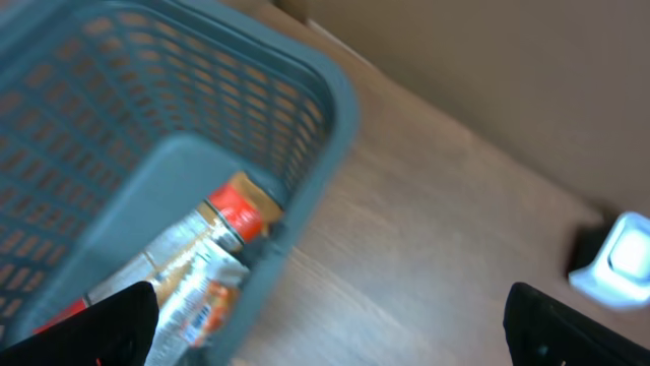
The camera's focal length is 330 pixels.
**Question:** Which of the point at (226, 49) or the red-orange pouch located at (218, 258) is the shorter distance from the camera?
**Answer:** The point at (226, 49)

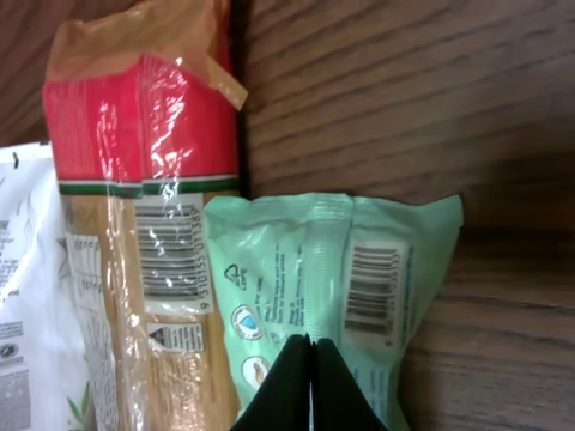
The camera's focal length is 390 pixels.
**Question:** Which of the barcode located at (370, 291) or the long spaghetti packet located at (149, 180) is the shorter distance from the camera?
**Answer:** The barcode

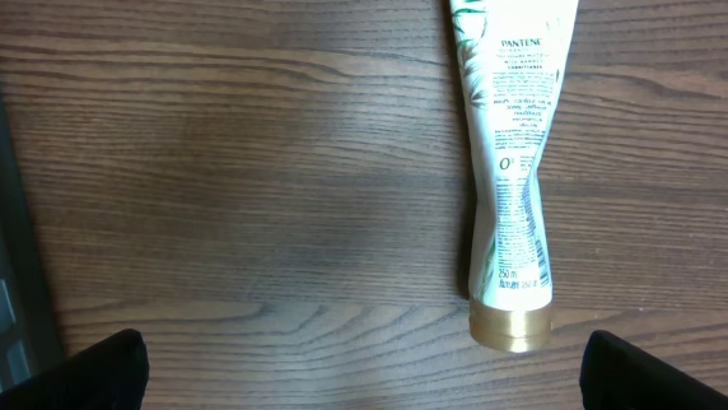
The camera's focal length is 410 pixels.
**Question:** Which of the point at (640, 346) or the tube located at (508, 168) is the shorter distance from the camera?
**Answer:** The tube located at (508, 168)

